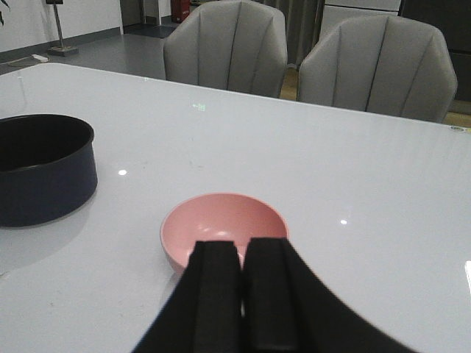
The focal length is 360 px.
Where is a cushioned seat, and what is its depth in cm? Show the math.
Location: (229, 44)
Edges: (171, 34), (286, 52)
Apparent size = √((286 − 171)² + (52 − 34)²) = 116 px
Real size ≈ 43.8 cm
Distance from the camera = focal length × real size / apparent size = 360 × 43.8 / 116 = 135.9 cm
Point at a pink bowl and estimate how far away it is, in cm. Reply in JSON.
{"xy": [234, 217], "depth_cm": 43.8}
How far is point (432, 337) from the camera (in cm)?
34.9
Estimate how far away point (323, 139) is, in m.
0.726
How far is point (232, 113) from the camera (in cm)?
81.8
